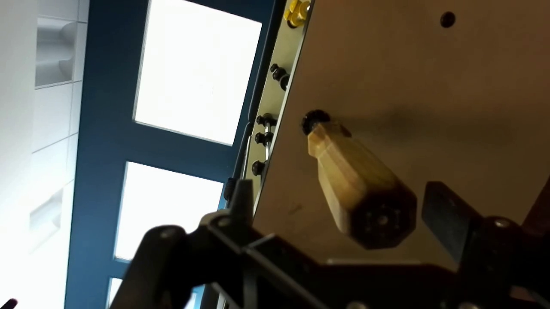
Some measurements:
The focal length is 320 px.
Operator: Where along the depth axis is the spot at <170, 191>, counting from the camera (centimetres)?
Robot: 417.6 centimetres
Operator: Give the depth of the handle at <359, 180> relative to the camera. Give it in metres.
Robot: 0.134 metres
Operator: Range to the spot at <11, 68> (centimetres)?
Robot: 240.0 centimetres
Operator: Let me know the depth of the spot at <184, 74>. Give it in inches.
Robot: 147.1 inches
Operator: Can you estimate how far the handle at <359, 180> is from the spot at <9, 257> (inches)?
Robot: 154.5 inches
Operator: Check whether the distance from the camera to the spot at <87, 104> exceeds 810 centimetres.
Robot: no
